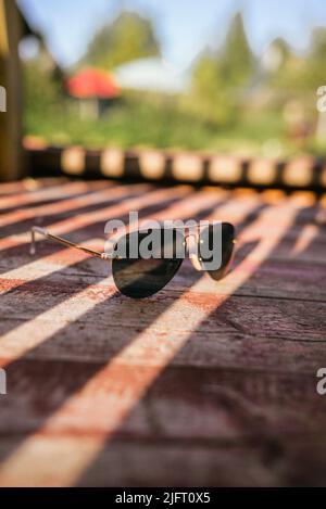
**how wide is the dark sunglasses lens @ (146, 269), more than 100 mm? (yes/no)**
no

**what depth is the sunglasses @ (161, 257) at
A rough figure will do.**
533 mm

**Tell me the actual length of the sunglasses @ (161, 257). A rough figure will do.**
152 mm

